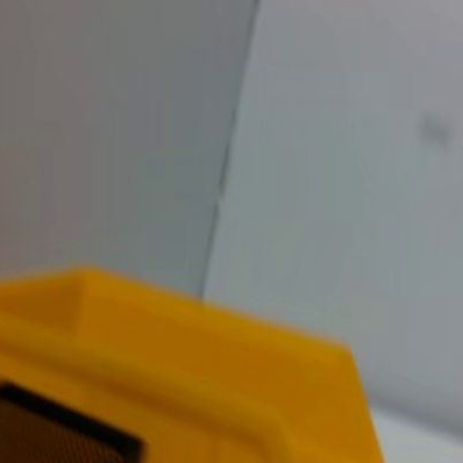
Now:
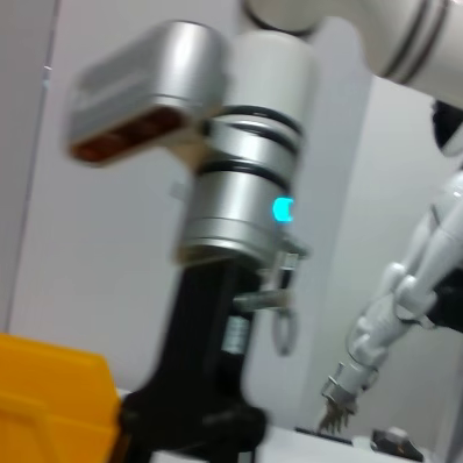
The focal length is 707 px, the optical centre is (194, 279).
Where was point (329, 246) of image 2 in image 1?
out of view
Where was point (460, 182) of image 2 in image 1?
out of view
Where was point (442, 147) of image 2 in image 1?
out of view
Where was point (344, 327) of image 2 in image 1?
out of view
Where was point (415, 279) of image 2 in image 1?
out of view
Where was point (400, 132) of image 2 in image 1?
out of view
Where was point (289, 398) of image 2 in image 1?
out of view
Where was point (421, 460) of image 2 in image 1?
out of view
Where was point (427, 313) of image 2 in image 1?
out of view
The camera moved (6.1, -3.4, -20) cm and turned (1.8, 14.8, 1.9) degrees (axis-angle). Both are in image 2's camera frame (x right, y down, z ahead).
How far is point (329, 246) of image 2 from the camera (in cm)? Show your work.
In image 1: out of view, so can't triangulate
Depth ≈ 87.9 cm
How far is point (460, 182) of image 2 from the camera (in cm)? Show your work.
In image 1: out of view, so can't triangulate
Depth ≈ 194.4 cm
